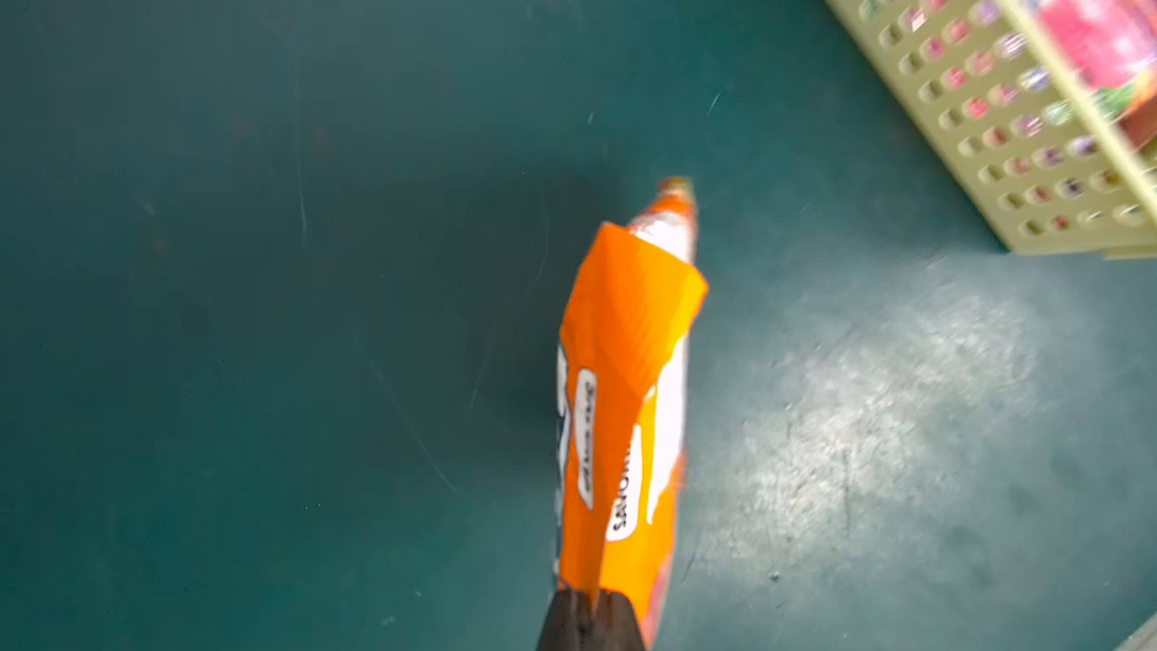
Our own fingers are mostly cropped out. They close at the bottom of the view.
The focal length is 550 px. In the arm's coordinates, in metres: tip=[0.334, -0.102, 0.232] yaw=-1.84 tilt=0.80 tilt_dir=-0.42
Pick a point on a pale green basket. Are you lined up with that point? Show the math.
Pale green basket: at (1069, 192)
Going straight down, the gripper lands at: (533, 548)
Gap right in the image ~ 0.213 m
Gap up in the image ~ 0.135 m
Image right, in the arm's axes = (cos(yaw), sin(yaw)) = (cos(-1.84), sin(-1.84)) = (-0.266, -0.964)
Image up, in the arm's axes = (-sin(yaw), cos(yaw)) = (0.964, -0.266)
Move = gap right * image right + gap up * image up = 0.213 * (-0.266, -0.964) + 0.135 * (0.964, -0.266) = (0.073, -0.241) m
Target = tip + move = (0.334, -0.102) + (0.073, -0.241) = (0.407, -0.343) m
Length of the move = sqrt(0.073**2 + (-0.241)**2) = 0.252 m
Lined up (within 0.02 m)? 0.252 >= 0.02, so no
